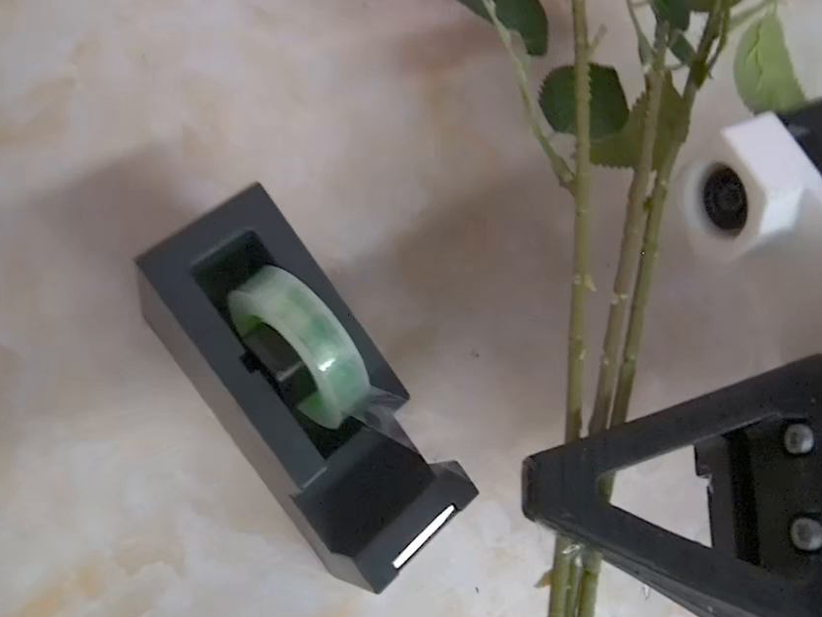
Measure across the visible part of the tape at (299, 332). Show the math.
True size: about 4.8 cm
Edges: (250, 277), (361, 416)
Size in pixels = sqrt((361 - 250)^2 + (416 - 277)^2) = 178 px
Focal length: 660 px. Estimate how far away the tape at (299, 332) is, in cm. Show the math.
Distance from the camera = focal length * true size / size in pixels = 660 * 4.8 / 178 = 17.8 cm
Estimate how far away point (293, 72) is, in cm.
27.2
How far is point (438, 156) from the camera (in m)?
0.29
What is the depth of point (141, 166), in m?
0.24
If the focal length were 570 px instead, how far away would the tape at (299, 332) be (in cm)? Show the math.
Distance from the camera = focal length * true size / size in pixels = 570 * 4.8 / 178 = 15.4 cm
